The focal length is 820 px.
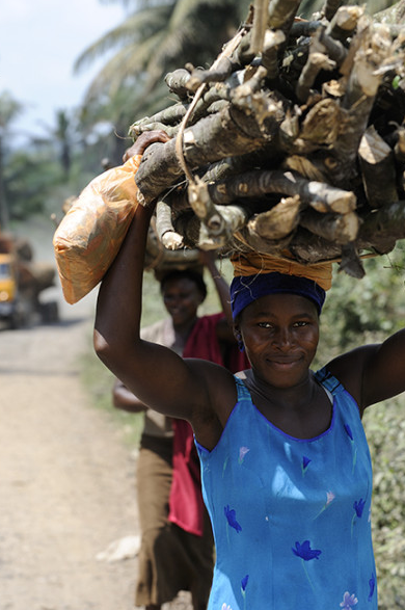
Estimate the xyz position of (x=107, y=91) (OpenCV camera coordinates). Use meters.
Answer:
(-2.51, -5.63, 21.59)

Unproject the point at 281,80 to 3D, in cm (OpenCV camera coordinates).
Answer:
(17, -47, 170)

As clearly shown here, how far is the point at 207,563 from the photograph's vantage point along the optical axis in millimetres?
4147

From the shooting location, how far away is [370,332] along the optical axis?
6561 mm

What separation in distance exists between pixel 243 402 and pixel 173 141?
0.69 meters

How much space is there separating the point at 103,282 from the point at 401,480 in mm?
2362

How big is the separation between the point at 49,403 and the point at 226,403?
9.36 m

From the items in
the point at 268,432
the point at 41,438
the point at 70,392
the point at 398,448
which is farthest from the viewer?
the point at 70,392

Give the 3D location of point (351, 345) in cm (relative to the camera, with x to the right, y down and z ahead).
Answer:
(121, 33, 671)

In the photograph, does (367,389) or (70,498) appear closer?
(367,389)

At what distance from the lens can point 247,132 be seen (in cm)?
161

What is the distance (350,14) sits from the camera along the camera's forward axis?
1.56 m

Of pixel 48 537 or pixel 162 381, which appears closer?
pixel 162 381

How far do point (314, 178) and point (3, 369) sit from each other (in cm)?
1342

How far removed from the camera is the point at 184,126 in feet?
5.88

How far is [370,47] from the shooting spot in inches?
60.5

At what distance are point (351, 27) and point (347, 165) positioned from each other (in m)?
0.26

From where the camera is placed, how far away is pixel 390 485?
4049 mm

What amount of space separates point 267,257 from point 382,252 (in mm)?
314

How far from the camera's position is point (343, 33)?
5.26ft

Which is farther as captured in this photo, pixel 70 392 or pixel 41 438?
pixel 70 392

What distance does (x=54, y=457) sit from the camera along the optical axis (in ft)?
27.3

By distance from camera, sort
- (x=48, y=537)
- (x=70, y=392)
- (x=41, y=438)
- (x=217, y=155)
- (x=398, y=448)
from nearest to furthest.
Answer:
(x=217, y=155), (x=398, y=448), (x=48, y=537), (x=41, y=438), (x=70, y=392)
